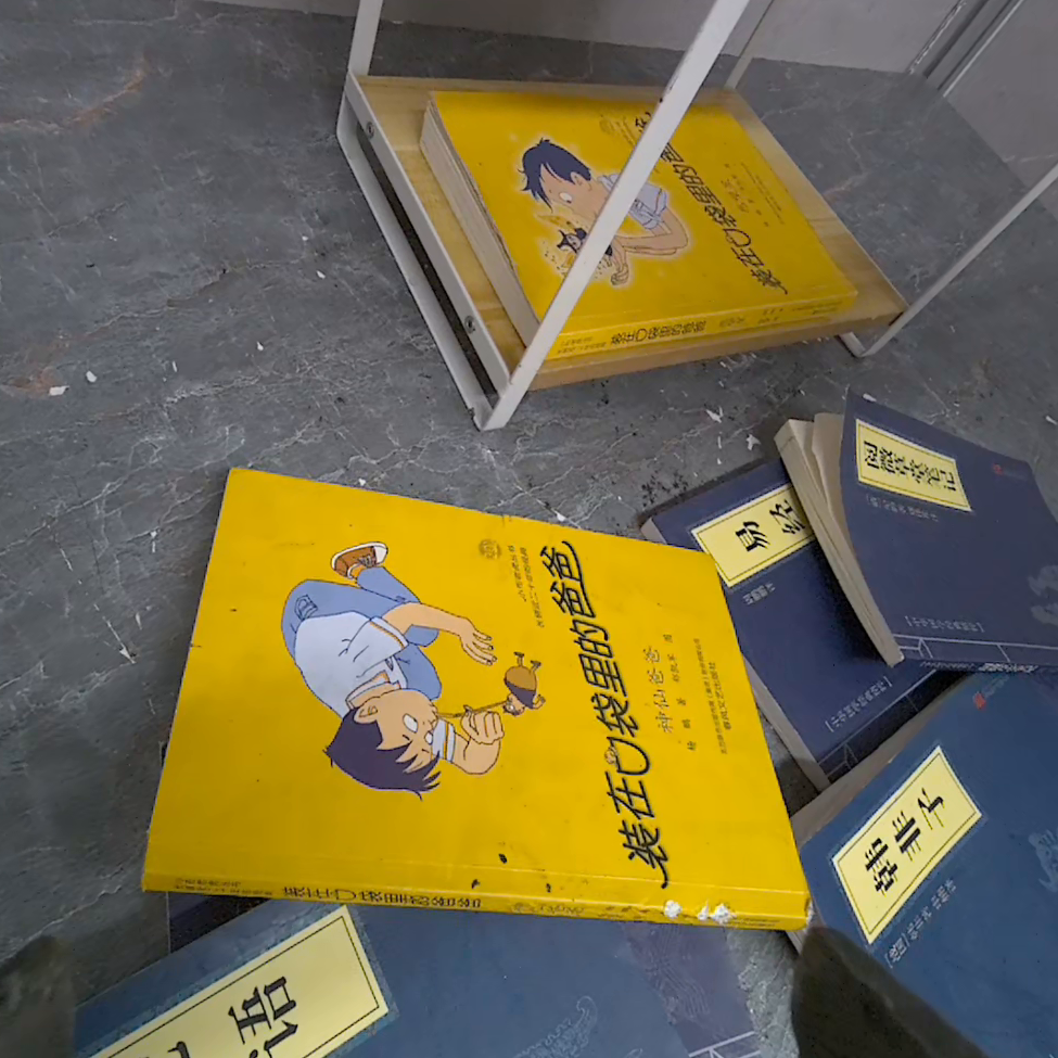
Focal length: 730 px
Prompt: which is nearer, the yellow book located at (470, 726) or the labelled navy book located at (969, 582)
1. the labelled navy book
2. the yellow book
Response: 2

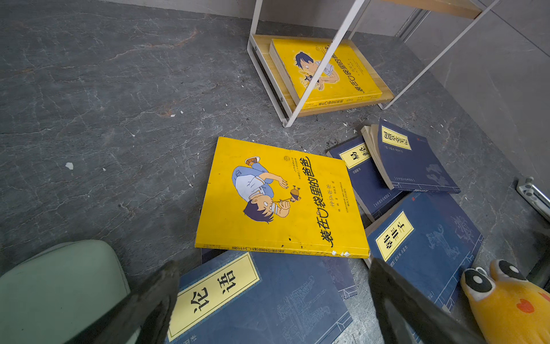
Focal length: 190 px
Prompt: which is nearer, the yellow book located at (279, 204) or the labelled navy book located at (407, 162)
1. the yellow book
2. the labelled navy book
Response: 1

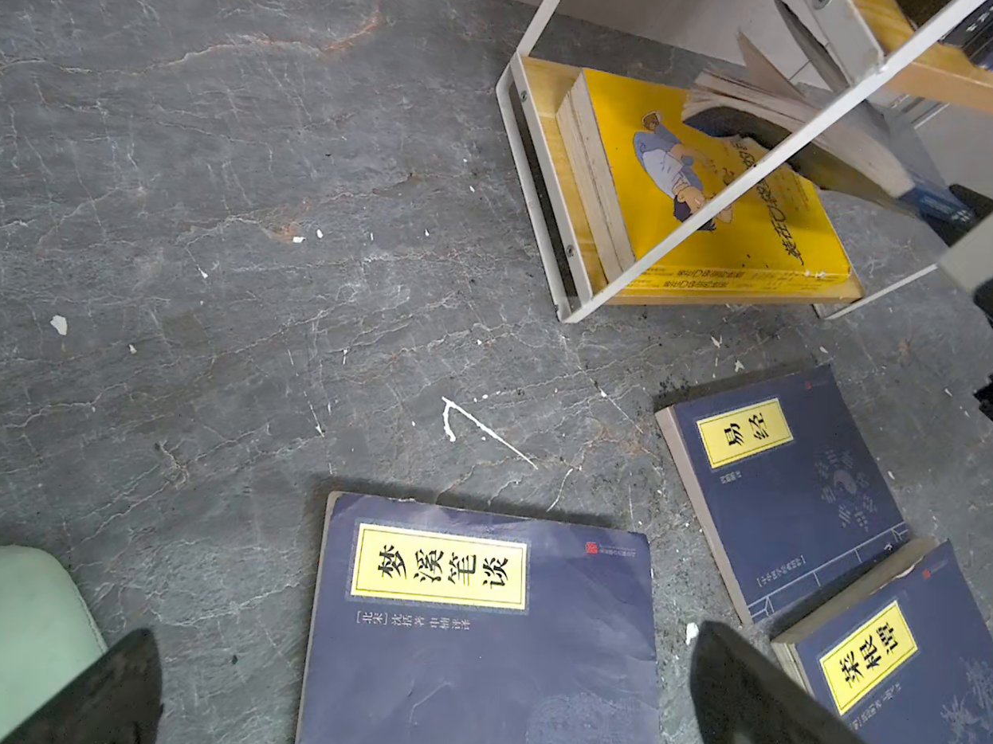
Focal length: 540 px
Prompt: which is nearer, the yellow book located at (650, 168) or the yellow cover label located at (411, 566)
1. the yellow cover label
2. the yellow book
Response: 1

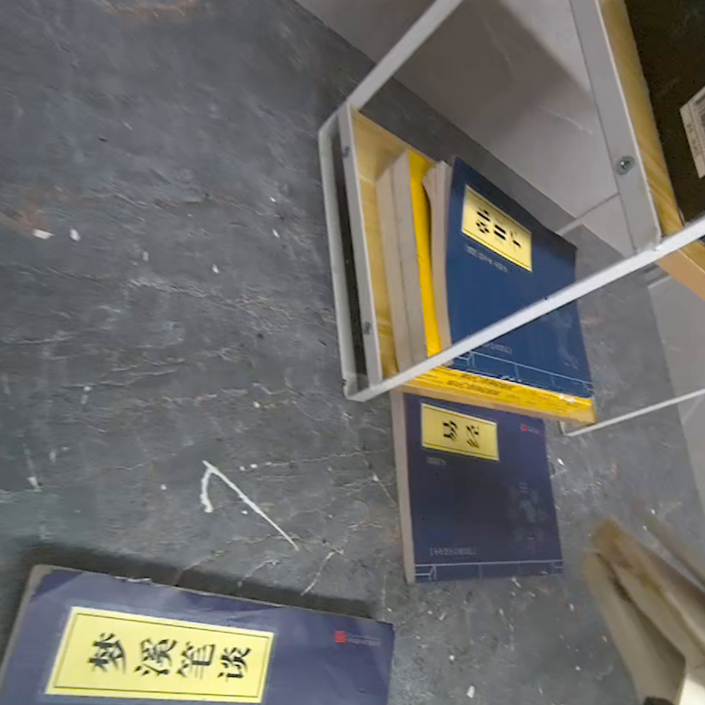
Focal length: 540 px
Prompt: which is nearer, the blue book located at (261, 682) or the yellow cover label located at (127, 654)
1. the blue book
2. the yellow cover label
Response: 2

